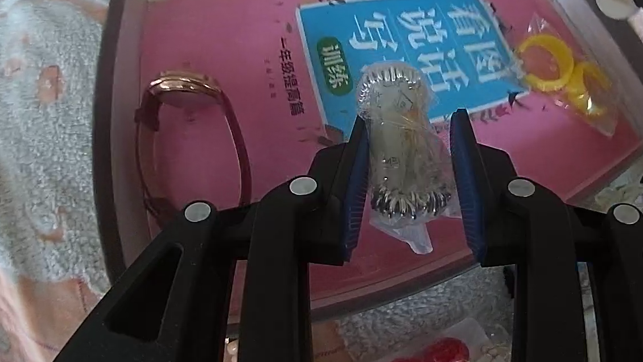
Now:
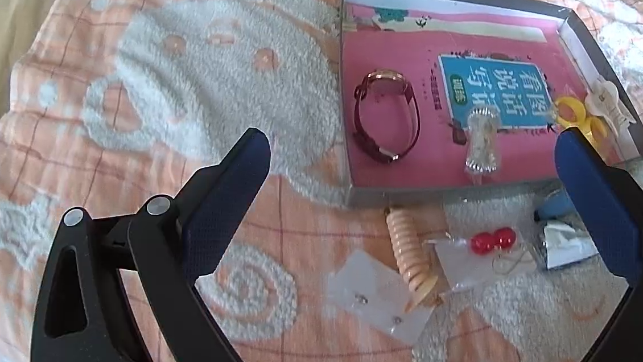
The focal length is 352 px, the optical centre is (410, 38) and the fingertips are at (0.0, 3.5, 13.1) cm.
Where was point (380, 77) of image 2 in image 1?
[168, 88]
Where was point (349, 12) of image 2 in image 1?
out of view
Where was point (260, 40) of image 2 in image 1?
[46, 54]
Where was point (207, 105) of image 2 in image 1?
out of view
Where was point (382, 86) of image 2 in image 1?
[186, 98]
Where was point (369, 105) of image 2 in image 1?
[175, 135]
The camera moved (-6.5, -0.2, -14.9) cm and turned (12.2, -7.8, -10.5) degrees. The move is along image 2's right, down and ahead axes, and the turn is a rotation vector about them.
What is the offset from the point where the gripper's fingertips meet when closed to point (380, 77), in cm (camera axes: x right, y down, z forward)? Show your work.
Match in image 1: (168, 88)
Lens distortion: too large to triangulate
Depth: about 27.2 cm
Right of the camera = (x - centre x) * depth / focal length = (380 - 410) * 27.2 / 352 = -2.3 cm
Down from the camera = (y - centre y) * depth / focal length = (77 - 38) * 27.2 / 352 = 3.0 cm
Offset = (right, down, depth) - fingertips = (-2.3, 3.0, 27.2) - (0.0, 3.5, 13.1) = (-2.3, -0.5, 14.1) cm
Would the fingertips close on that exact spot? no
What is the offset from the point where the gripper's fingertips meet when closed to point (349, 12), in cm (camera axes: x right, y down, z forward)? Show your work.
Match in image 1: out of view, so can't triangulate
Depth: about 36.1 cm
Right of the camera = (x - centre x) * depth / focal length = (349 - 410) * 36.1 / 352 = -6.3 cm
Down from the camera = (y - centre y) * depth / focal length = (12 - 38) * 36.1 / 352 = -2.7 cm
Offset = (right, down, depth) - fingertips = (-6.3, -2.7, 36.1) - (0.0, 3.5, 13.1) = (-6.3, -6.2, 23.0) cm
Would the fingertips close on that exact spot? no
